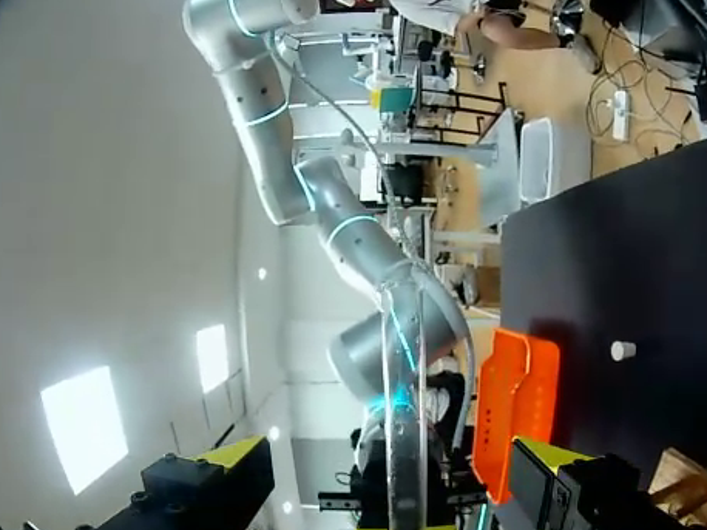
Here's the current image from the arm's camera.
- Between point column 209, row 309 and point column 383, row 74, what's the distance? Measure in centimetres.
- I'd say 343.5 cm.
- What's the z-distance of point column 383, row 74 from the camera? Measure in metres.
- Looks like 3.698 m.
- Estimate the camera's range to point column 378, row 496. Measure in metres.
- 0.200 m.
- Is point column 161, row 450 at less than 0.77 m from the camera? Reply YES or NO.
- NO
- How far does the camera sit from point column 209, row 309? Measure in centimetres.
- It's 310.1 cm away.
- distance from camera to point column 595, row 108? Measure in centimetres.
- Its depth is about 113.0 cm.
